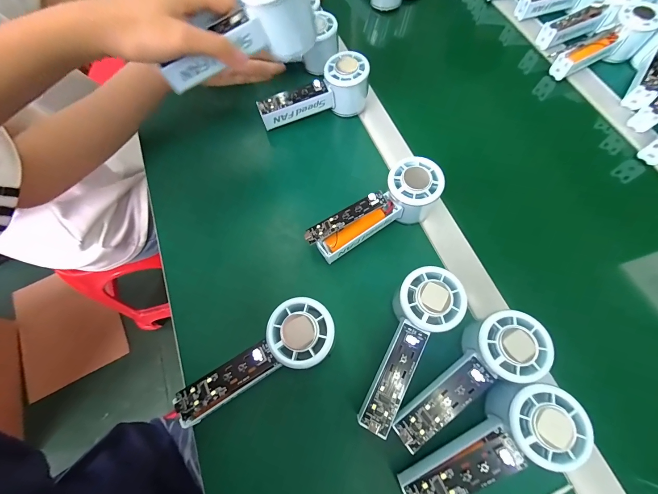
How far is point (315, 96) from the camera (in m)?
0.37
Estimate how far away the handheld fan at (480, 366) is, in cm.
26.6
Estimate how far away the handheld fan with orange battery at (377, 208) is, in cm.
32.3
